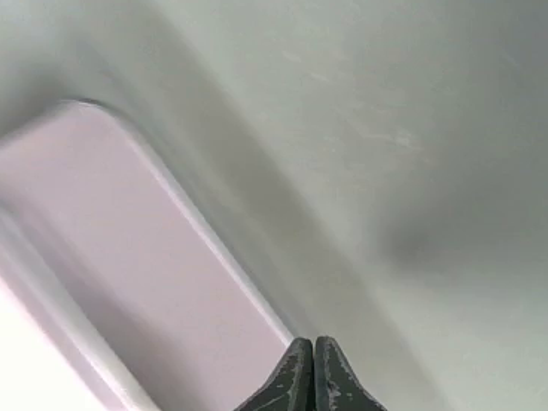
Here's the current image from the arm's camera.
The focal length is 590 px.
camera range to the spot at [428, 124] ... 12.2 centimetres.
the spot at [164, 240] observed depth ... 16.8 centimetres.
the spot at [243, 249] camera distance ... 17.7 centimetres.
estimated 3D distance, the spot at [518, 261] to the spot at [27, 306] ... 11.5 centimetres.
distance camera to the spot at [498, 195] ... 12.2 centimetres.
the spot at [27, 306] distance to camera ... 14.1 centimetres.
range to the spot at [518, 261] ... 12.7 centimetres.
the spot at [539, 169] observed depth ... 11.4 centimetres.
